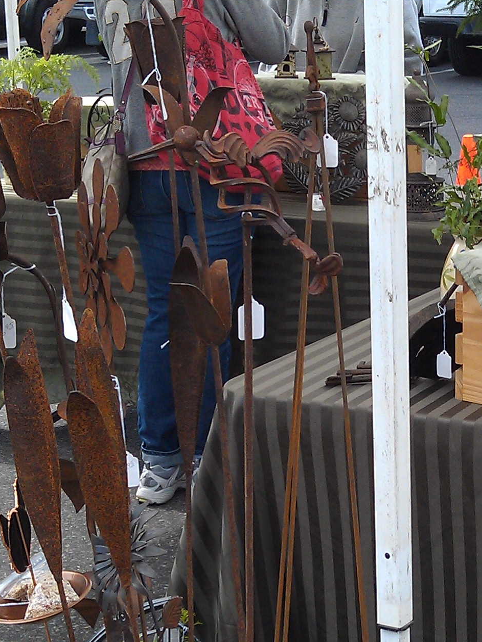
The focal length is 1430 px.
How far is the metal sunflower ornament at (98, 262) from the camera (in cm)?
159.9
